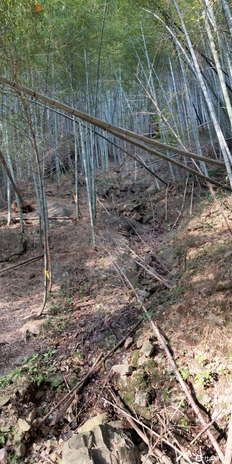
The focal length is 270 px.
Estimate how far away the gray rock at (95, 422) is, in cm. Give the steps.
Opposite edges: (77, 430), (109, 416)
Real size ≈ 31.4 cm
Apparent size = √((109 − 77)² + (430 − 416)²) = 35 px
Distance = focal length × real size / apparent size = 270 × 31.4 / 35 = 242.2 cm
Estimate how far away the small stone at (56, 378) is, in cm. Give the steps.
Opposite edges: (50, 383), (62, 375)
Real size ≈ 17.6 cm
Apparent size = √((62 − 50)² + (383 − 375)²) = 14 px
Distance = focal length × real size / apparent size = 270 × 17.6 / 14 = 339.4 cm
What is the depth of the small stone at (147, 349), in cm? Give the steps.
Opposite edges: (149, 341), (140, 352)
Real size ≈ 16.3 cm
Apparent size = √((149 − 140)² + (352 − 341)²) = 14 px
Distance = focal length × real size / apparent size = 270 × 16.3 / 14 = 314.4 cm
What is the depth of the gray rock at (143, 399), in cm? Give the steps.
Opposite edges: (136, 394), (151, 401)
Real size ≈ 16.3 cm
Apparent size = √((151 − 136)² + (401 − 394)²) = 17 px
Distance = focal length × real size / apparent size = 270 × 16.3 / 17 = 258.9 cm
